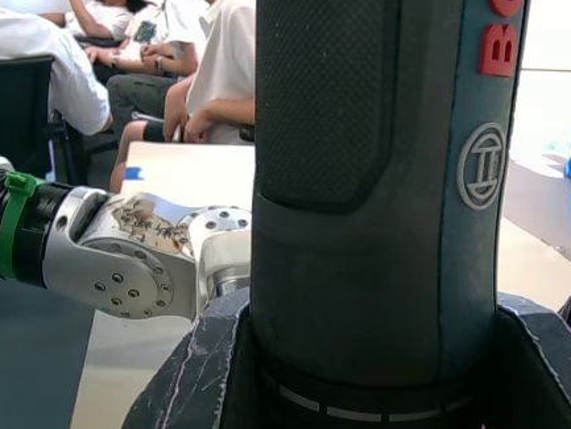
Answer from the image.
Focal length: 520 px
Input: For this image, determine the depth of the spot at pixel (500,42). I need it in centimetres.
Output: Somewhere near 6.1 centimeters.
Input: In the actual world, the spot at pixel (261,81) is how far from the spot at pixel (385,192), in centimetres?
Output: The distance is about 2.3 centimeters.
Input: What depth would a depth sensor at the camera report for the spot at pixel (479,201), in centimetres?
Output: That's 6.4 centimeters.
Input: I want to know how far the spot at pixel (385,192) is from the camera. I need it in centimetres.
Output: Around 6.2 centimeters.
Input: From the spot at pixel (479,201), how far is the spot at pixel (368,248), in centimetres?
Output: Somewhere around 1.6 centimeters.
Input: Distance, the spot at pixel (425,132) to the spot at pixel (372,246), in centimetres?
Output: I'd say 1.5 centimeters.
